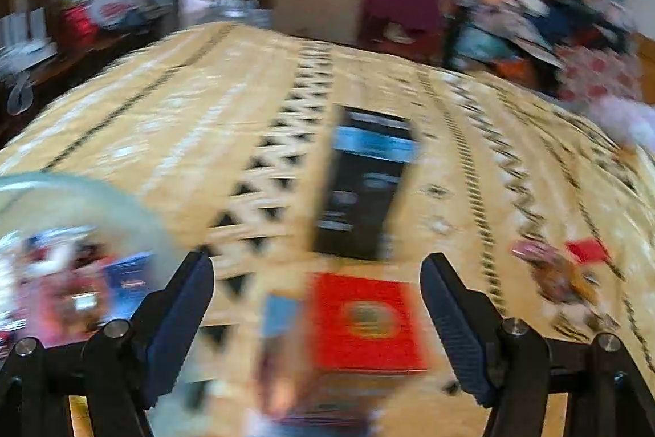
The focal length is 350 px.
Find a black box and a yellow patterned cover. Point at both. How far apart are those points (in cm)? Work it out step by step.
Black box: at (374, 148), depth: about 38.8 cm
Yellow patterned cover: at (212, 125), depth: about 65.0 cm
Difference across the image: about 27.3 cm
Depth difference = 65.0 - 38.8 = 26.2 cm
Total distance = sqrt(difference across the image^2 + depth difference^2) = sqrt(27.3^2 + 26.2^2) = 37.8 cm
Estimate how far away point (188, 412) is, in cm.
23.5
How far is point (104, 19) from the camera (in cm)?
140.2
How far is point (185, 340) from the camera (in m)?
0.074
